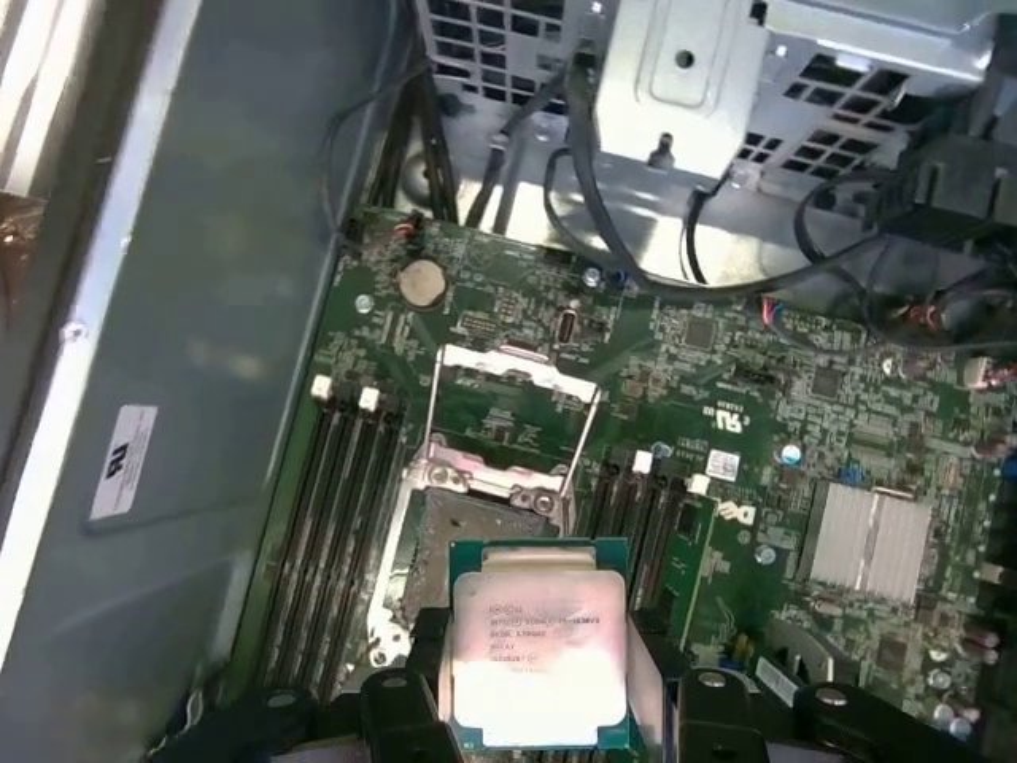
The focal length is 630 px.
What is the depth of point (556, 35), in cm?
23.1
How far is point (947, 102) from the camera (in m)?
0.21
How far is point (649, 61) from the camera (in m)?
0.20
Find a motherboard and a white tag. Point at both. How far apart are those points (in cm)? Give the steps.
Motherboard: pixel (785, 485), depth ≈ 26.9 cm
White tag: pixel (135, 422), depth ≈ 16.6 cm
Difference in the image plane ≈ 22.0 cm
Depth difference = 26.9 - 16.6 = 10.3 cm
Distance = √(difference in the image plane² + depth difference²) = √(22.0² + 10.3²) = 24.3 cm
